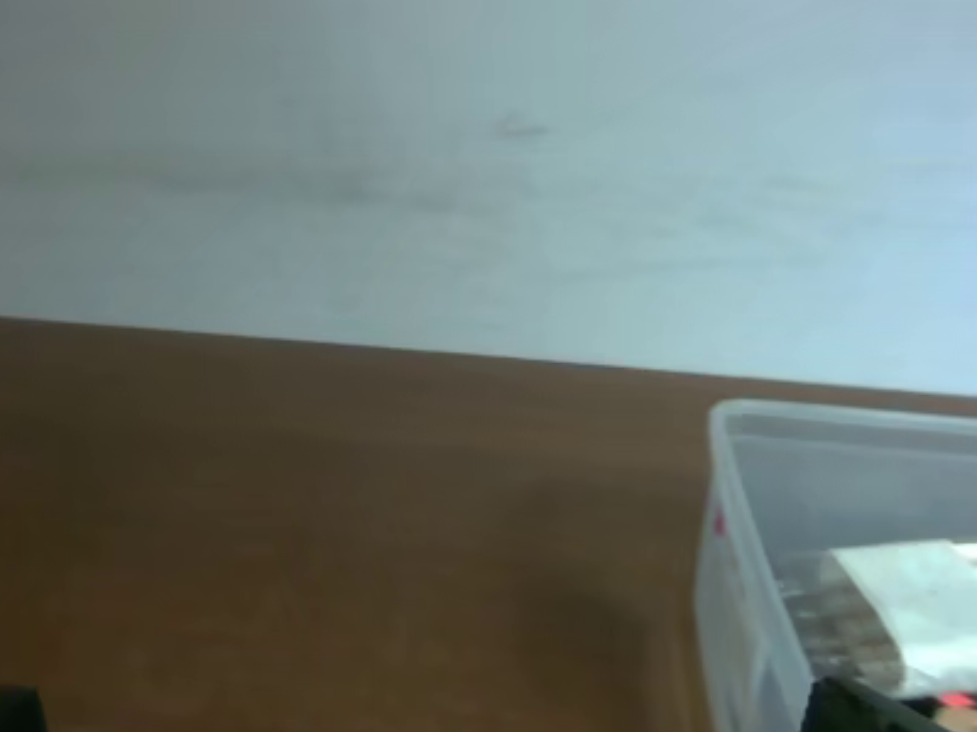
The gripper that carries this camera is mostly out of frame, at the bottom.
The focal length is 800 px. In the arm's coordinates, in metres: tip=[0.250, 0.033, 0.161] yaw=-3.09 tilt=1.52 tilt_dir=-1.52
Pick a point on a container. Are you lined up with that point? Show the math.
Container: at (833, 476)
Going straight down, the gripper lands: below the picture
Gap right in the picture ≈ 0.179 m
Gap up in the picture ≈ 0.230 m
Picture right, in the arm's axes = (cos(yaw), sin(yaw)) = (cos(-3.09), sin(-3.09)) = (-0.999, -0.052)
Picture up, in the arm's axes = (-sin(yaw), cos(yaw)) = (0.052, -0.999)
Move = gap right · picture right + gap up · picture up = 0.179 · (-0.999, -0.052) + 0.230 · (0.052, -0.999) = (-0.167, -0.239) m
Goal = tip + move = (0.250, 0.033) + (-0.167, -0.239) = (0.083, -0.206) m
Distance to move = √((-0.167)² + (-0.239)²) = 0.292 m
Lined up (within 0.02 m)? 0.292 ≥ 0.02, so no
